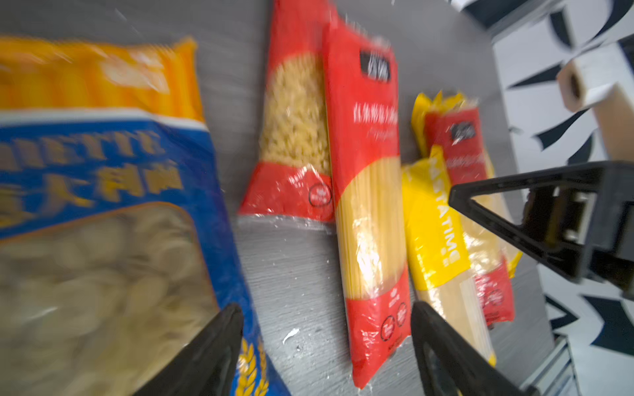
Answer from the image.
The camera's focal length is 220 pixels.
[request] Reading the camera's view from left to right, is the gripper reached before the yellow spaghetti pack seen at (441, 271)? Return JSON.
[reply] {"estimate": "yes"}
[request] Which half, bottom or top, does the yellow spaghetti pack seen at (441, 271) occupy after the frame is given a three-quarter turn clockwise? Return JSON.
[reply] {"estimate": "top"}
